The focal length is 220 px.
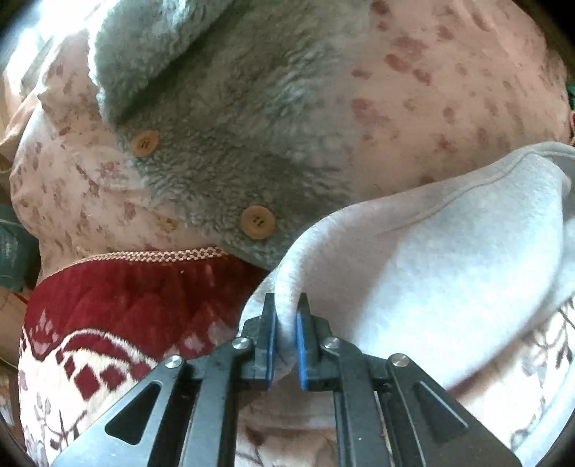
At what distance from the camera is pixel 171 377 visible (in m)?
0.06

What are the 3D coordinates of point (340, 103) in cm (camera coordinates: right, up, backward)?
(3.8, 9.8, -13.1)

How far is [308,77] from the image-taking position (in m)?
0.11

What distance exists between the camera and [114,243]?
0.19m

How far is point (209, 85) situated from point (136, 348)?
0.749 feet

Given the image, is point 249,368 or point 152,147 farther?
point 152,147

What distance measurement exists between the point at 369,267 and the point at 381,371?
0.245 ft

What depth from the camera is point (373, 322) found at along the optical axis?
0.424 ft

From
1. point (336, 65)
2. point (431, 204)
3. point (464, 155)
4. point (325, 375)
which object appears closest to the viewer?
point (325, 375)

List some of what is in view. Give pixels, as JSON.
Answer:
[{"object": "grey pants", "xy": [431, 273]}]

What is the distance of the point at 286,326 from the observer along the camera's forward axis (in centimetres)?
9.4

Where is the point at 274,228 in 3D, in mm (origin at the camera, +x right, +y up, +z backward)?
(-9, 10, -168)

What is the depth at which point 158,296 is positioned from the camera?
183 millimetres

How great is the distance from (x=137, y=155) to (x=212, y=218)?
94 mm

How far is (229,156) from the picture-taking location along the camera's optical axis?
0.15 metres

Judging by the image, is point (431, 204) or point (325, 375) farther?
point (431, 204)

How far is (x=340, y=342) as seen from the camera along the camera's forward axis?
0.245 ft

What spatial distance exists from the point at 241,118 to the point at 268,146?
29 mm
